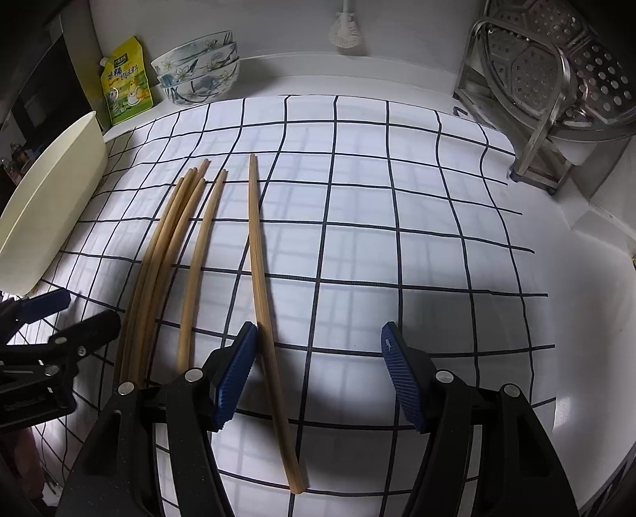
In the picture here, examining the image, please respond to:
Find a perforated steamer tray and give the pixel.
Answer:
(557, 86)

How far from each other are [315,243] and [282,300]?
4.1 centimetres

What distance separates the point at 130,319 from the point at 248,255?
91 millimetres

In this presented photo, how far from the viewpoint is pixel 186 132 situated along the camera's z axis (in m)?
0.21

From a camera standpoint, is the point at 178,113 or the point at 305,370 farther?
the point at 178,113

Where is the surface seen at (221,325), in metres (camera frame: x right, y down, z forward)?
(-0.054, 0.030, 0.126)

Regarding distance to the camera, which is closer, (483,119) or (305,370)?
(305,370)

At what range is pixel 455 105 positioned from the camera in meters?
0.26

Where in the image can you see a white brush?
(346, 27)

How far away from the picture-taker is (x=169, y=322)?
12.6cm

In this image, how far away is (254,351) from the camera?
0.11 metres

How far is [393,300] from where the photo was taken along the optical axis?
13.0 centimetres

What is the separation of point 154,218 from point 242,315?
4.68 inches

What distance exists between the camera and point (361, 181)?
6.78 inches

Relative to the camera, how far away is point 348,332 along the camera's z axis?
0.404 feet

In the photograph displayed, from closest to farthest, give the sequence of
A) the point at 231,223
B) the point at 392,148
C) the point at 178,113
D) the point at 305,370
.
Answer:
the point at 305,370, the point at 231,223, the point at 392,148, the point at 178,113

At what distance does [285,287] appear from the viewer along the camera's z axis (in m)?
0.14

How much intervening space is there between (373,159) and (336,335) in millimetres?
144

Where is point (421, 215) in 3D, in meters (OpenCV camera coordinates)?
(0.070, -0.038, 0.156)
